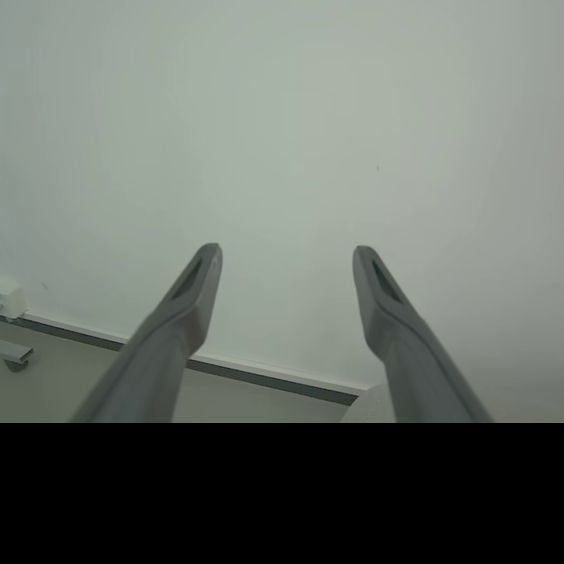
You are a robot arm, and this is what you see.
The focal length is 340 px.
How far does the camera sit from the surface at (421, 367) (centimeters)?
6.6cm
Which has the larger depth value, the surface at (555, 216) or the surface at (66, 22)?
the surface at (66, 22)
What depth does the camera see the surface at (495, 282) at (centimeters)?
59.1cm
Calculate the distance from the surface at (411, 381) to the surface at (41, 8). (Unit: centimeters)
86.6cm
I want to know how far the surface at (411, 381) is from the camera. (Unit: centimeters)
6.5cm
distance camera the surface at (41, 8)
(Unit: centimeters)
65.3cm
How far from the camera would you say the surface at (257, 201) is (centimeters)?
67.2cm
